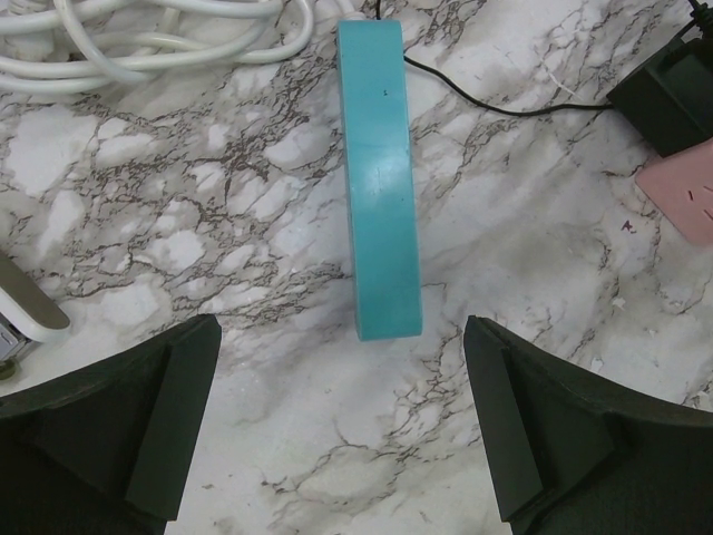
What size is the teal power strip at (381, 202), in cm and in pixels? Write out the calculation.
Actual size ≈ 15.2 cm
Edges: (369, 21), (391, 337)
Size in the image = √((391 − 369)² + (337 − 21)²) = 317 px
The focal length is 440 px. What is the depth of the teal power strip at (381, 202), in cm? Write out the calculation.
Distance = focal length × actual size / size in the image = 440 × 15.2 / 317 = 21.1 cm
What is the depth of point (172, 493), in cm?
11.1
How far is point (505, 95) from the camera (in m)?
0.26
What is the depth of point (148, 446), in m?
0.10
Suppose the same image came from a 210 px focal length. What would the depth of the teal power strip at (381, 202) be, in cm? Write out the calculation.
Distance = focal length × actual size / size in the image = 210 × 15.2 / 317 = 10.1 cm
